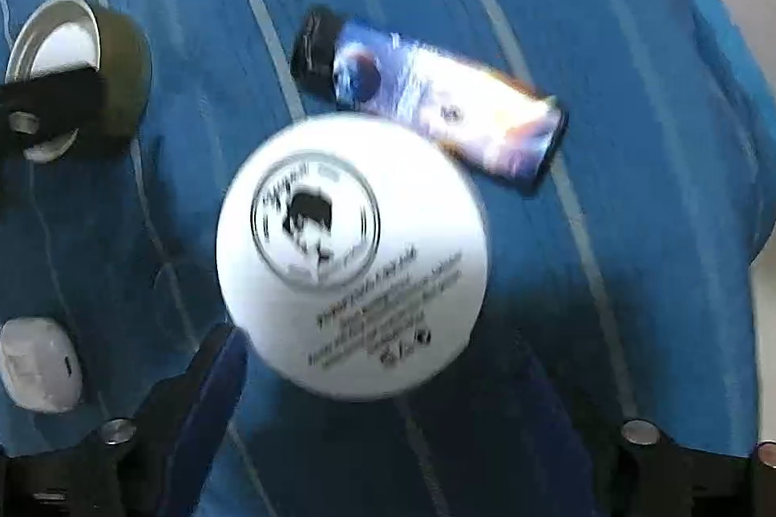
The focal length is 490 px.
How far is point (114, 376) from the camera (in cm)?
17.6
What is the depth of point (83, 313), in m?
0.178
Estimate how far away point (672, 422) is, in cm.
12.2
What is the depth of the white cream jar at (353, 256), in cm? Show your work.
True size ≈ 6.7 cm
Edges: (353, 114), (353, 400)
Size in the image = 400 - 114 = 286 px
Distance from the camera = focal length × true size / size in the image = 490 × 6.7 / 286 = 11.5 cm
